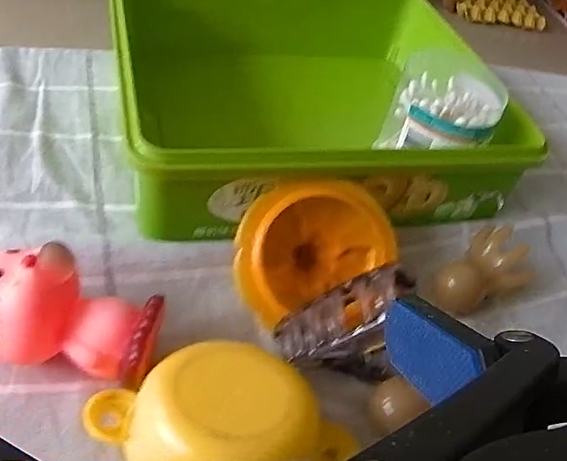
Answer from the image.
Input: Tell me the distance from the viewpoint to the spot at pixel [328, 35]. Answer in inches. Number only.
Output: 18.5
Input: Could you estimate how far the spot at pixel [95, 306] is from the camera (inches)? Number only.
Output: 9.5
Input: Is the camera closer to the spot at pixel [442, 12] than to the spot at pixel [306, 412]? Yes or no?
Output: No.
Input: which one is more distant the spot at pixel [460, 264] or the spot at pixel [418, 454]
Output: spot at pixel [460, 264]
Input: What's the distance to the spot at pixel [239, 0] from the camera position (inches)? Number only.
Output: 16.7
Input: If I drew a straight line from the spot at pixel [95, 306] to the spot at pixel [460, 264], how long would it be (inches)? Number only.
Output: 7.4
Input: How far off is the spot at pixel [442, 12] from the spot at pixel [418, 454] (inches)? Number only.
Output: 56.7
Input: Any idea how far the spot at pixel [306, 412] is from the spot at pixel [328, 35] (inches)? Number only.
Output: 13.1
